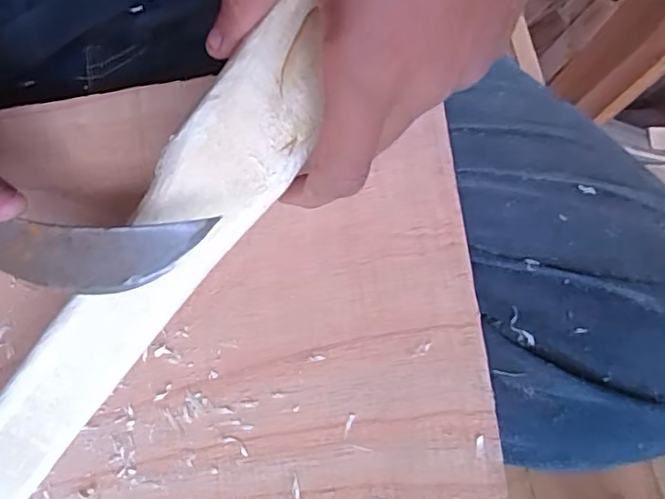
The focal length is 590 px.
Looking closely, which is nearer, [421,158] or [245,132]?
[245,132]

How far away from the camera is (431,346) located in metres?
0.255

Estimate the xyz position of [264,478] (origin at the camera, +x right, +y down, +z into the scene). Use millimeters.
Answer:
(-29, 95, 237)

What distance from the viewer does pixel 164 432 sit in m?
0.237

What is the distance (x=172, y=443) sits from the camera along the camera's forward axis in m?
0.236

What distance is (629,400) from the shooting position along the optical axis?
10.35 inches

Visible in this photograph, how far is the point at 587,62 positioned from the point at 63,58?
1.360 ft

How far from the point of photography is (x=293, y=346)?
25.2 centimetres

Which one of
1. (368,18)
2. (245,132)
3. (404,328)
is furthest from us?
(404,328)

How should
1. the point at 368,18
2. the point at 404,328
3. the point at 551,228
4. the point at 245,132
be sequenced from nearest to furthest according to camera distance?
the point at 368,18, the point at 245,132, the point at 404,328, the point at 551,228

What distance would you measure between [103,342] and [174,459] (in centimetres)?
6.0

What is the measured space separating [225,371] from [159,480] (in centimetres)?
5.4

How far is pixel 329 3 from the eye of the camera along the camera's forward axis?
200 millimetres

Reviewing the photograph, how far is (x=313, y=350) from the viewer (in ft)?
0.828

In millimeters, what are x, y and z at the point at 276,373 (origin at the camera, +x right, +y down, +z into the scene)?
(-25, 53, 248)

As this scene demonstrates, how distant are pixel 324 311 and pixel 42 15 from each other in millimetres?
214

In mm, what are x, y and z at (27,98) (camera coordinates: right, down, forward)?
(-178, -89, 323)

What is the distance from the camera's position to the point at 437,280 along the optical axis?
0.262m

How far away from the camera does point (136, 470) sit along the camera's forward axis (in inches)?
9.14

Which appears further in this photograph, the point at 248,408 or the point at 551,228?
the point at 551,228

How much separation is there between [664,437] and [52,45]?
0.347 metres

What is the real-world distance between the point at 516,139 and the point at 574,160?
0.089 ft

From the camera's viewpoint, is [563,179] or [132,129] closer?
[132,129]
